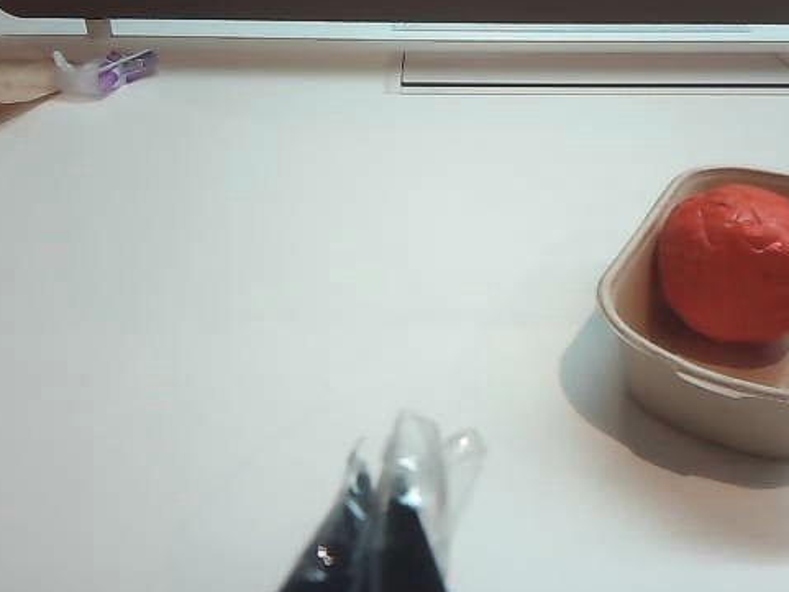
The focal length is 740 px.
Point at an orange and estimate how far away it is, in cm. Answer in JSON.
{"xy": [742, 261], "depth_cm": 32.4}
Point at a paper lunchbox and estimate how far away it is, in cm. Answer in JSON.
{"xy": [697, 384], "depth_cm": 27.3}
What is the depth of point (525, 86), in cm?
68.2
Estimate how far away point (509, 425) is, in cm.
31.8
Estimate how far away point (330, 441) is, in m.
0.309
